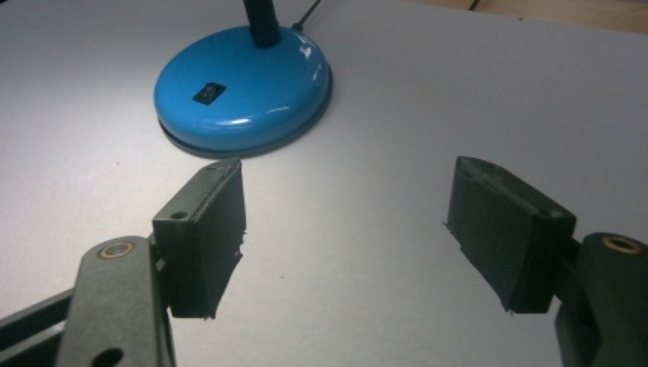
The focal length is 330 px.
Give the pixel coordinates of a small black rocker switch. (208,92)
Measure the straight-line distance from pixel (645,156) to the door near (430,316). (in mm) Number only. No door in view.
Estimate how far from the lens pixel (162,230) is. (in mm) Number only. 69
